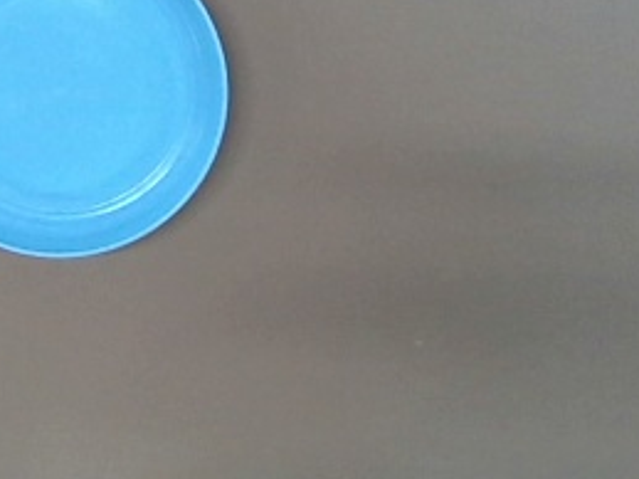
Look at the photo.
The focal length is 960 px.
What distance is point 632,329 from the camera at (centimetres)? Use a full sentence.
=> Seen from the camera, point 632,329 lies at a depth of 68.2 cm.
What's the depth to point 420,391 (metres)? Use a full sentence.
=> From the viewpoint of this photo, point 420,391 is 0.668 m away.
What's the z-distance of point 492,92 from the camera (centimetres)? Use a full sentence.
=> The range from the camera to point 492,92 is 61.1 cm.
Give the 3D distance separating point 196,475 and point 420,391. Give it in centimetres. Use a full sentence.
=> The vector from point 196,475 to point 420,391 has a length of 16.2 cm.
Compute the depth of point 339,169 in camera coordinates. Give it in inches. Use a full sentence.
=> In this image, the depth of point 339,169 is roughly 23.9 in.
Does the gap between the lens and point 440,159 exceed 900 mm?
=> No
